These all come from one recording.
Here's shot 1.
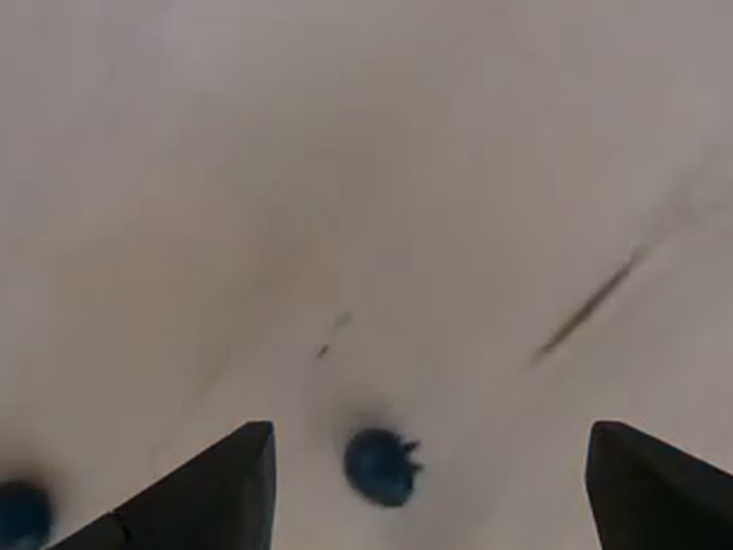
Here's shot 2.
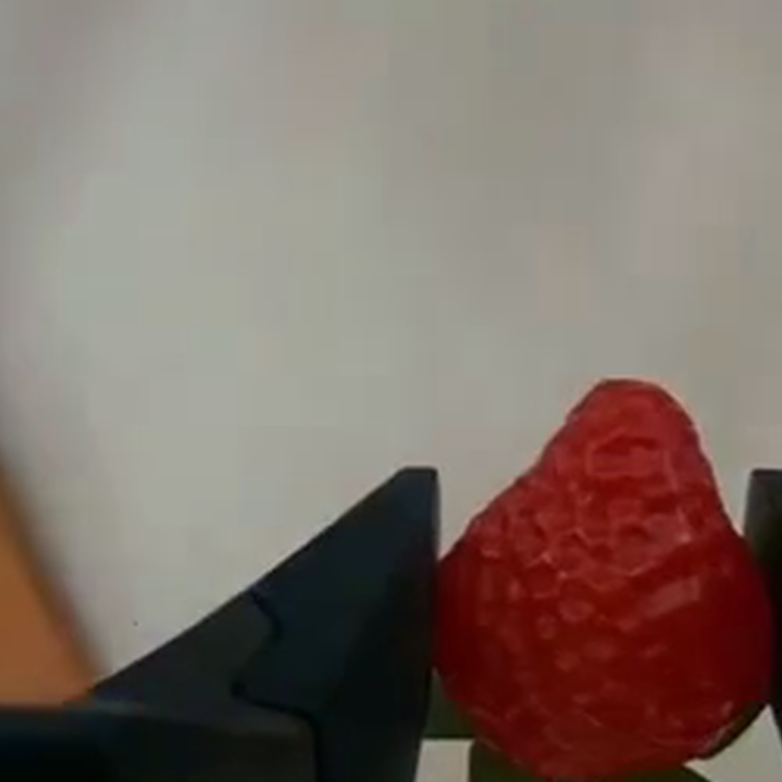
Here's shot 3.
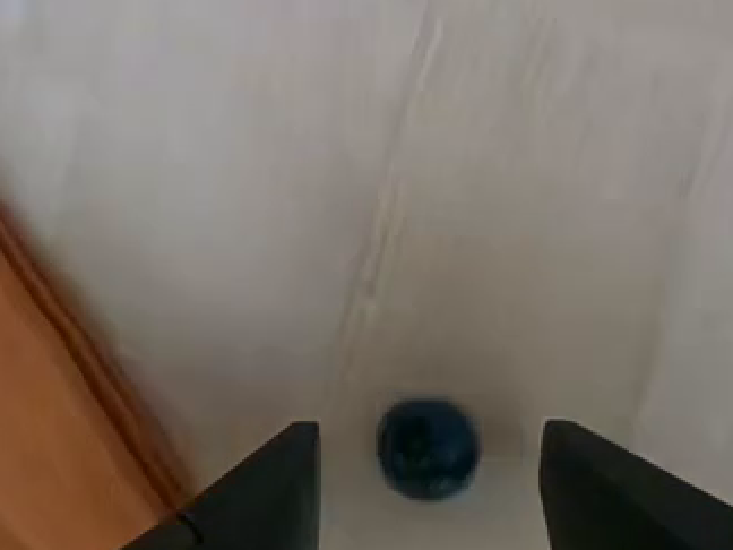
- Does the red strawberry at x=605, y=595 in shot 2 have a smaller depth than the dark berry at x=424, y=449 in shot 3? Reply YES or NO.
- YES.
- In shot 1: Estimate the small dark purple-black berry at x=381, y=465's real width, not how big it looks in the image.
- 1.8 centimetres.
